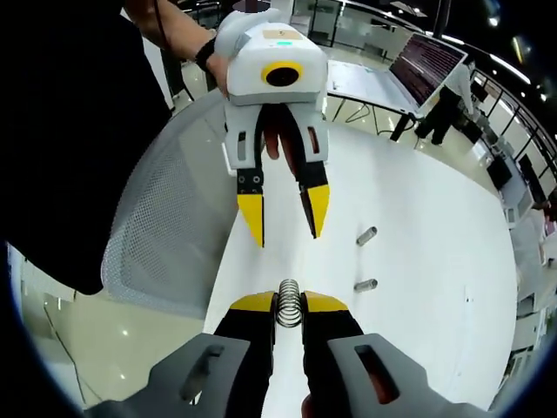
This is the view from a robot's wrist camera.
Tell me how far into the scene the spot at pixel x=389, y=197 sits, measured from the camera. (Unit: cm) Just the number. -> 38
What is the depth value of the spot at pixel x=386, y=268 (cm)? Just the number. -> 29
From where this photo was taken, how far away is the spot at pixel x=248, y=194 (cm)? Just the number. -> 15
